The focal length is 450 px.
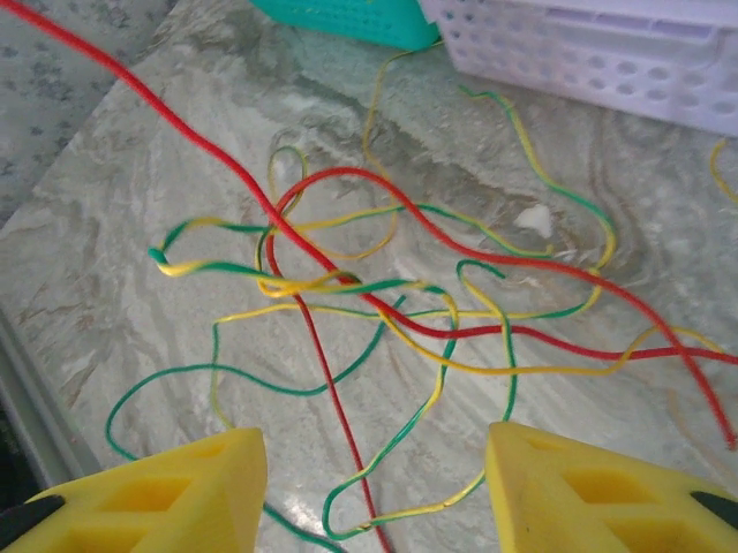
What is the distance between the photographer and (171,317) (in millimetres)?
342

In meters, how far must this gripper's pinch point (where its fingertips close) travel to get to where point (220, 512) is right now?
0.03

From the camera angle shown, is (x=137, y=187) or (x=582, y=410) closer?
(x=582, y=410)

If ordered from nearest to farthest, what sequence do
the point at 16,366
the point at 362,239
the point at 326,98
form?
the point at 362,239 < the point at 326,98 < the point at 16,366

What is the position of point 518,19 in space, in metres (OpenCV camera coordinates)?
(0.074, -0.130, 0.224)

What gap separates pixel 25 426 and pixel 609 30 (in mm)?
478

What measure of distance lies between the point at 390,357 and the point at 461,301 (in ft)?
0.17

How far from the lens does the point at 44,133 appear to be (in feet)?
1.81

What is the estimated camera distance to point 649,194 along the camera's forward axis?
23.0 cm

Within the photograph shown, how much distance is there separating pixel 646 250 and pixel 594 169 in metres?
0.05

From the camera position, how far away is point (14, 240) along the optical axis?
490 mm

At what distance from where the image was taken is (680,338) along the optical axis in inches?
7.90

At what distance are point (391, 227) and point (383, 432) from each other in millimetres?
125

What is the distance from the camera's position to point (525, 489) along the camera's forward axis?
72 mm

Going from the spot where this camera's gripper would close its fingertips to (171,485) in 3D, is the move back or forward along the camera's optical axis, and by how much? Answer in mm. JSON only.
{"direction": "back", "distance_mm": 22}

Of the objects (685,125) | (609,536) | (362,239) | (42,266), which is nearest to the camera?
(609,536)

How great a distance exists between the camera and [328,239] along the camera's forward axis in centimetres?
30.7

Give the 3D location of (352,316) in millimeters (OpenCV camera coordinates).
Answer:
(-11, 24, 276)

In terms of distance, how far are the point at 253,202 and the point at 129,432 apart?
0.19 m

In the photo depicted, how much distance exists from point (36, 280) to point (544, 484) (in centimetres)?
51.9

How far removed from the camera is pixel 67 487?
68mm

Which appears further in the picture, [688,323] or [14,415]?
[14,415]

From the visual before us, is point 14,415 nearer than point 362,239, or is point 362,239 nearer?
point 362,239

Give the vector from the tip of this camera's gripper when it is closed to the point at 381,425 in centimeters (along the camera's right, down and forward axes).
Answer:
(0.5, 4.5, 15.0)

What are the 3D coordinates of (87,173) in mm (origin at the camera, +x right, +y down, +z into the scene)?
(-304, -111, 478)

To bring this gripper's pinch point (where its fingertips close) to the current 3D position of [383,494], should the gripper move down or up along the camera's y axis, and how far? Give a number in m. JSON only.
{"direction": "down", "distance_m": 0.076}

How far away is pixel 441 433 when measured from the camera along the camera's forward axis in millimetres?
229
